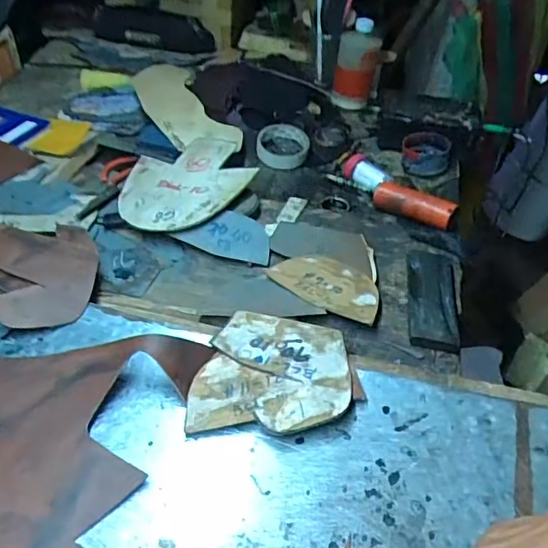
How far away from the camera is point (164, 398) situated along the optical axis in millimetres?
491

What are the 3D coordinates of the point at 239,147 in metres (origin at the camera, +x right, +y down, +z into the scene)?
(-0.054, -0.196, 0.818)

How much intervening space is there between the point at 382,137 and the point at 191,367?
585mm

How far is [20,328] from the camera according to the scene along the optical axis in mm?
539

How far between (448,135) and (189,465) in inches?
26.67

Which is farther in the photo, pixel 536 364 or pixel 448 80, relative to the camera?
pixel 536 364

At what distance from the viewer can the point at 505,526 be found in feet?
1.138

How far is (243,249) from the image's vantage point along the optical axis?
2.192ft

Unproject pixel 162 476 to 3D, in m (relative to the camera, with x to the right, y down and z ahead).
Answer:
(-0.092, 0.167, 0.436)

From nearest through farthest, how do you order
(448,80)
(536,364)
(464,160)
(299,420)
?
(299,420)
(464,160)
(448,80)
(536,364)

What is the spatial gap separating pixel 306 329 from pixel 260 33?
2.625 feet

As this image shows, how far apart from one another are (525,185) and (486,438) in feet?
5.871

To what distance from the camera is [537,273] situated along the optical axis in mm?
1689

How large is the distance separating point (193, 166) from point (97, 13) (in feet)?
1.910

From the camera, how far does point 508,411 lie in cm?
46.8

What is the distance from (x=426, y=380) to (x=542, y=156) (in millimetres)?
1755

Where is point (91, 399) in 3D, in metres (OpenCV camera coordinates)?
(-0.164, 0.113, 0.475)

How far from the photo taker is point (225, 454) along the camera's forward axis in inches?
17.74

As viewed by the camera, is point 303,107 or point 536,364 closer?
point 303,107

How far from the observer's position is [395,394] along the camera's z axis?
0.488 metres

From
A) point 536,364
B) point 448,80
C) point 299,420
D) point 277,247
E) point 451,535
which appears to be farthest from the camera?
point 536,364

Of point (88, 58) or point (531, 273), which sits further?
point (531, 273)

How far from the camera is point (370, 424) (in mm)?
468
